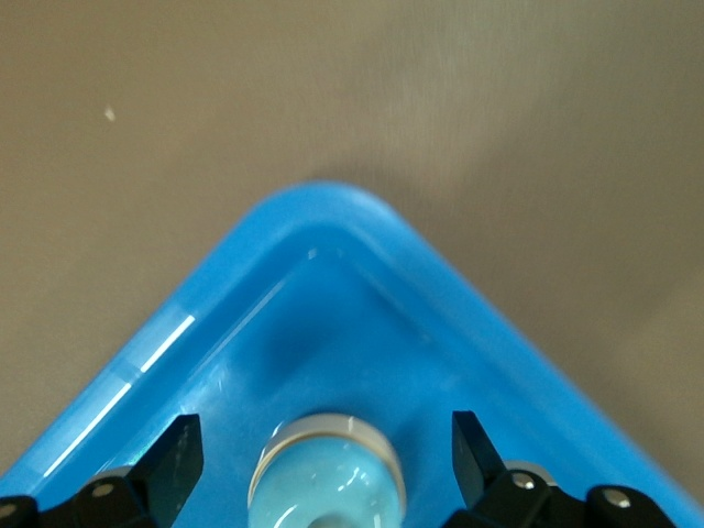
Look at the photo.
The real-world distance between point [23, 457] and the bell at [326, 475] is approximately 11 centimeters.
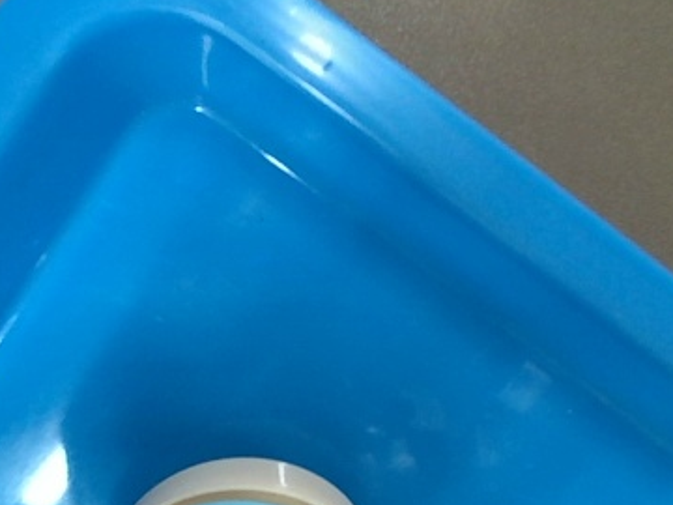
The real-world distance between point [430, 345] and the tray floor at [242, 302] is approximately 4 centimeters.
